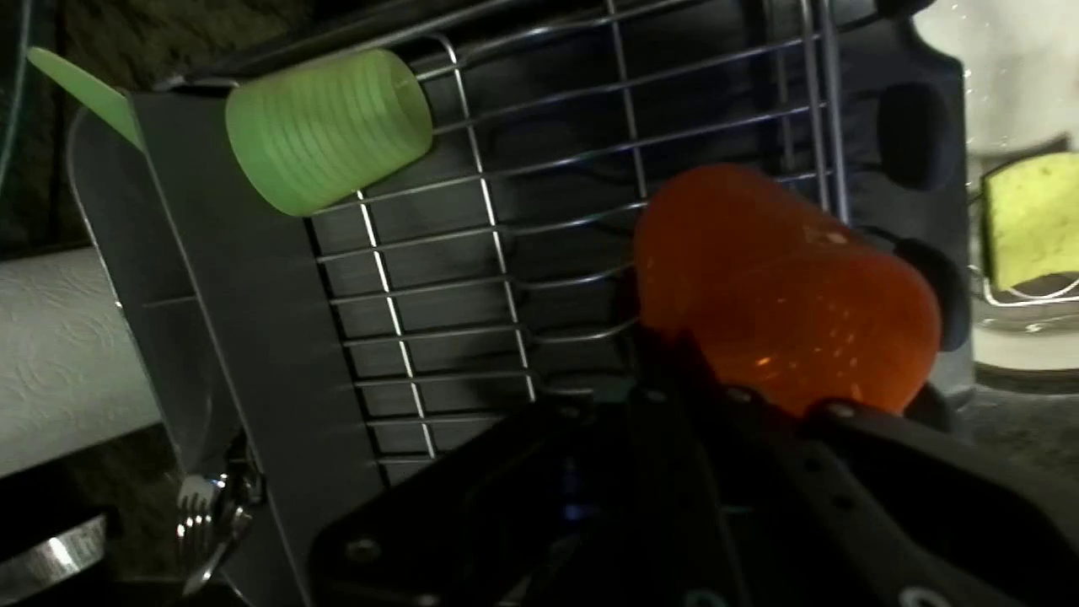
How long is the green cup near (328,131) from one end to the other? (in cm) ~10.1 cm
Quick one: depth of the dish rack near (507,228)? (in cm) ~36.7 cm
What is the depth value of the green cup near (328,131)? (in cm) ~30.8 cm
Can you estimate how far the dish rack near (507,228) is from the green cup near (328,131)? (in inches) ~4.4 in
